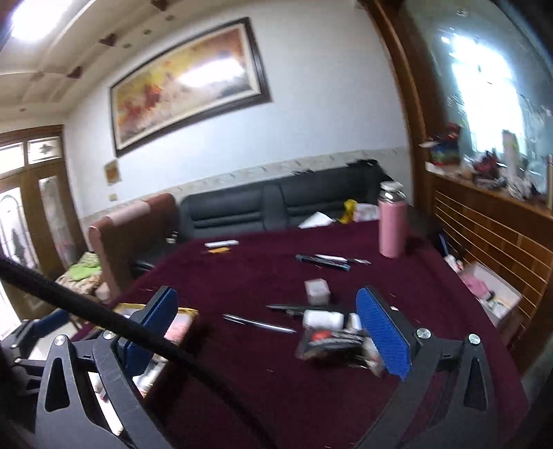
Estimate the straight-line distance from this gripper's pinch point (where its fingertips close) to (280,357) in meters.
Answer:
0.206

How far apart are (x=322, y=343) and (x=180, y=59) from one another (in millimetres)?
2405

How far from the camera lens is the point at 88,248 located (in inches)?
95.81

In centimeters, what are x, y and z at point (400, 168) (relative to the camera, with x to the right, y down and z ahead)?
(115.6, -50.2, 152.5)

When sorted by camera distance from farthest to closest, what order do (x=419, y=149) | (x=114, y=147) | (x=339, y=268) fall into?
(x=114, y=147) → (x=419, y=149) → (x=339, y=268)

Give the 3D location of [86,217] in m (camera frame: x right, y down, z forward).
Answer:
(-2.636, -0.136, 2.317)

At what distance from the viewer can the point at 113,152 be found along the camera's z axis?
193.1cm

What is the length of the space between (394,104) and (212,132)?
5.349 ft

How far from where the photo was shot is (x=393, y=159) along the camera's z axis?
151.4cm

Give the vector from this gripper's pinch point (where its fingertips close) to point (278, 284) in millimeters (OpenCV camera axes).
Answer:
(27, 90, 330)

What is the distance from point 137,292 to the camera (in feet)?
1.666

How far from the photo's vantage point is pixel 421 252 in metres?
0.418

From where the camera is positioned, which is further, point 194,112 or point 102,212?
point 102,212

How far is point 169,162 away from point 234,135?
704 millimetres

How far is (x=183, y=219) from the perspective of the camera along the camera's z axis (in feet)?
5.666

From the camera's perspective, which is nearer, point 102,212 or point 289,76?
point 289,76

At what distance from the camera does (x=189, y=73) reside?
1547mm

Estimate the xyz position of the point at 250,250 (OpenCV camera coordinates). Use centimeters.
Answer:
(-4.7, 7.3, 66.6)

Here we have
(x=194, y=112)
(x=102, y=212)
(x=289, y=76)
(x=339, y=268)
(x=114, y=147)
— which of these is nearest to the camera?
(x=339, y=268)

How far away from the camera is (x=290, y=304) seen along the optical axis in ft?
1.228

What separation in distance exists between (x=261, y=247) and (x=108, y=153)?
2480 mm

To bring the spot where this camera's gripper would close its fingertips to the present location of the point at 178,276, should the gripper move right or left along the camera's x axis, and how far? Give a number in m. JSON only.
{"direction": "left", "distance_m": 0.256}

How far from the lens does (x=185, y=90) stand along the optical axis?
1.610m

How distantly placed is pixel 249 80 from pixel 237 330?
185.9cm

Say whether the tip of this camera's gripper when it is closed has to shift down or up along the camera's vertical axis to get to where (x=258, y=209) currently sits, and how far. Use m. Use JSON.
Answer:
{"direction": "up", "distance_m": 0.168}

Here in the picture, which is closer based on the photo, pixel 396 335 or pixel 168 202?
pixel 396 335

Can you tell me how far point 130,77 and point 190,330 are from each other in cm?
269.0
